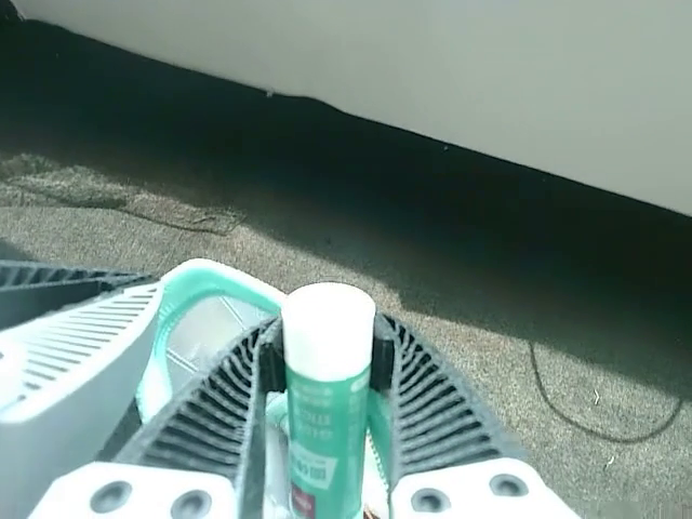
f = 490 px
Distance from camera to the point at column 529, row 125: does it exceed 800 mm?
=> nope
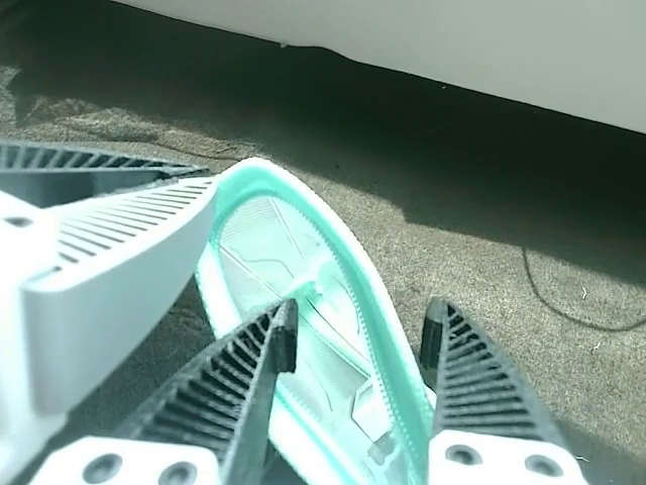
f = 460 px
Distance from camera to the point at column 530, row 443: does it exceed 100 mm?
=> nope
